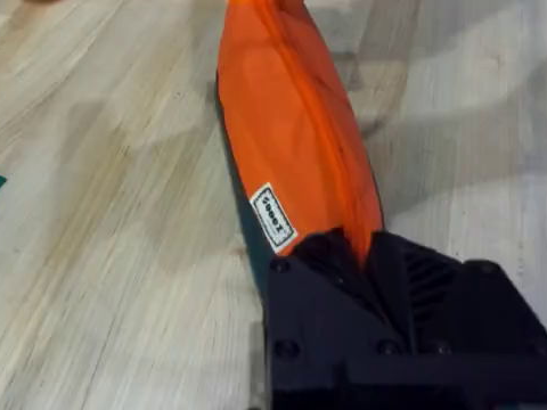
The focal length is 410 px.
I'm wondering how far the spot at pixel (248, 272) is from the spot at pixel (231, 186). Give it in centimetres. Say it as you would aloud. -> seven centimetres
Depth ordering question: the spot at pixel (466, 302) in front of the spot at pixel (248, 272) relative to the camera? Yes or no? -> yes
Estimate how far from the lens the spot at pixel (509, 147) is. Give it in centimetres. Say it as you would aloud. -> thirty-three centimetres
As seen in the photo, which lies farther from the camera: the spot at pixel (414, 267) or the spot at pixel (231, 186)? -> the spot at pixel (231, 186)
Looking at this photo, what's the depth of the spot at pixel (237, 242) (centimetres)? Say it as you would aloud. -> twenty-seven centimetres
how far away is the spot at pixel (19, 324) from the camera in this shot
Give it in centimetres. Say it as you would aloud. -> twenty-four centimetres
